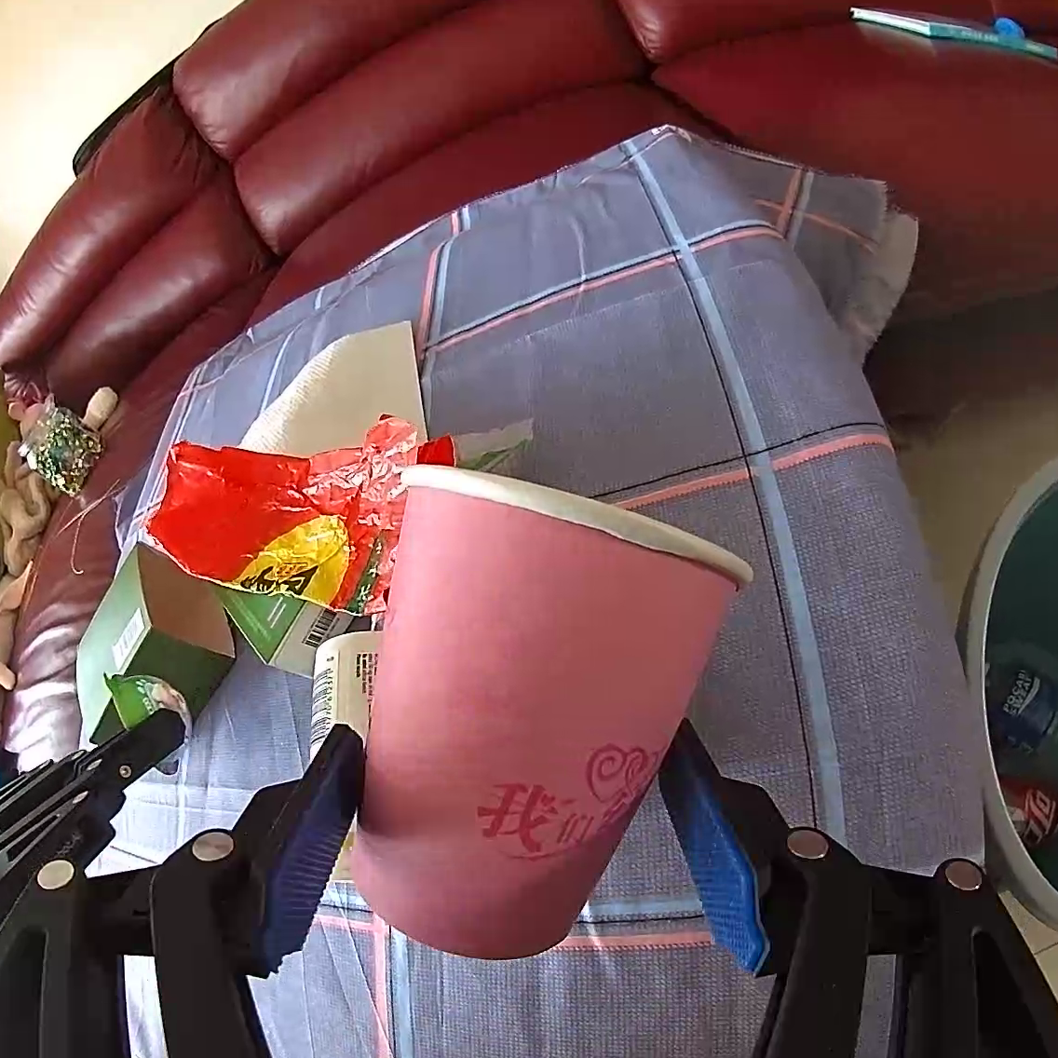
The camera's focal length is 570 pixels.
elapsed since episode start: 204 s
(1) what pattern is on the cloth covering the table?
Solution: plaid with blue and pink stripes
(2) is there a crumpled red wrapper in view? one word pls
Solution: Yes
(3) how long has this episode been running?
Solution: 204 s
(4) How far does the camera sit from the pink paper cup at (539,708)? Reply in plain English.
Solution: The depth is 8.4 cm.
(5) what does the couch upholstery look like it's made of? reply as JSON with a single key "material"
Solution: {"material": "leather"}
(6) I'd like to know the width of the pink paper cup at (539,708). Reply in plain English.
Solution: Close to 5.4 cm.
